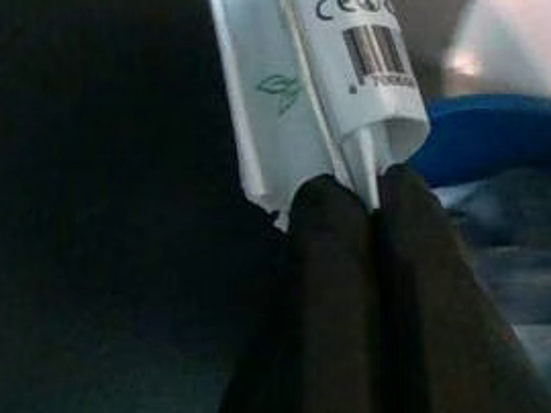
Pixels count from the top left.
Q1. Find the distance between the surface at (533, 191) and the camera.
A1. roughly 0.62 m

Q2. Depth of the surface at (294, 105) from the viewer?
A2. roughly 0.12 m

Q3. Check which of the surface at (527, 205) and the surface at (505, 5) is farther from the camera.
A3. the surface at (505, 5)

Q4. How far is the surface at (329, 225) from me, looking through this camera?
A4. roughly 0.08 m

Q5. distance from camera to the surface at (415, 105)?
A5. roughly 0.11 m

